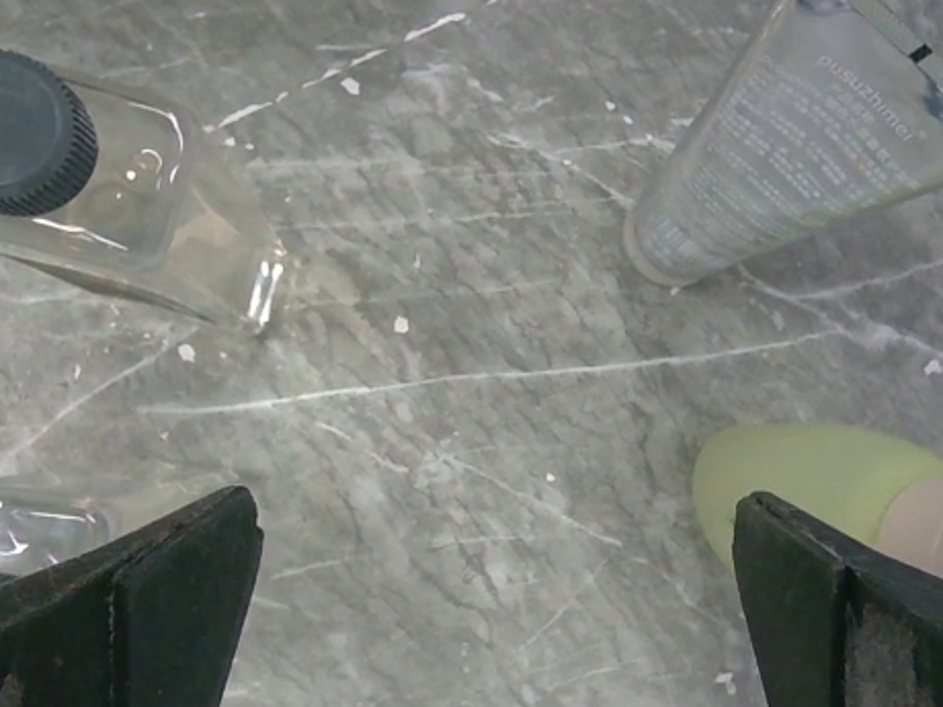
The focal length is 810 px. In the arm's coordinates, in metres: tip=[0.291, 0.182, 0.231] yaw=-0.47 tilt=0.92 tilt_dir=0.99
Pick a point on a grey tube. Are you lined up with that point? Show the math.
Grey tube: at (835, 119)
Going straight down, the gripper lands at: (452, 458)
Offset right in the image ~ 0.100 m
Offset up in the image ~ 0.101 m
Image right, in the arm's axes = (cos(yaw), sin(yaw)) = (cos(-0.47), sin(-0.47)) = (0.892, -0.453)
Image up, in the arm's axes = (-sin(yaw), cos(yaw)) = (0.453, 0.892)
Move = offset right * image right + offset up * image up = 0.100 * (0.892, -0.453) + 0.101 * (0.453, 0.892) = (0.135, 0.045) m
New position = tip + move = (0.291, 0.182) + (0.135, 0.045) = (0.426, 0.227) m
Length of the move = sqrt(0.135**2 + 0.045**2) = 0.142 m
Lined up (within 0.02 m)? 0.142 >= 0.02, so no
